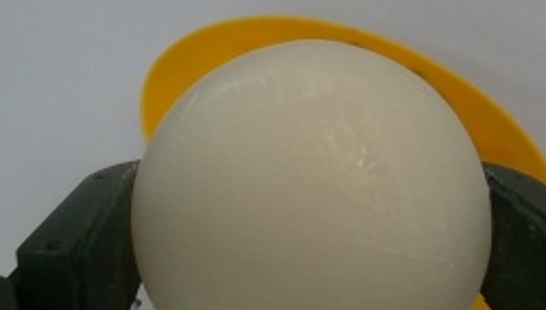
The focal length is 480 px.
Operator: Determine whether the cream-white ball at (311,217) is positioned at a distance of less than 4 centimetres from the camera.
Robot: no
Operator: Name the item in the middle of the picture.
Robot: A cream-white ball
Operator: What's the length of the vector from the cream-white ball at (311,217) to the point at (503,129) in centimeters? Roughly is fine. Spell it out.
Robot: nine centimetres
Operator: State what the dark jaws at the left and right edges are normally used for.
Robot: They are used for gripping and holding objects.
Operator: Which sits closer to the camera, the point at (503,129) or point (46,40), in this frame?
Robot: the point at (503,129)
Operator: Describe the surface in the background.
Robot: A plain, light grey surface
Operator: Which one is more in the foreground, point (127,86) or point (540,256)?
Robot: point (540,256)
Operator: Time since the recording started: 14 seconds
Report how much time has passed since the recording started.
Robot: 14 seconds have passed since the recording started.
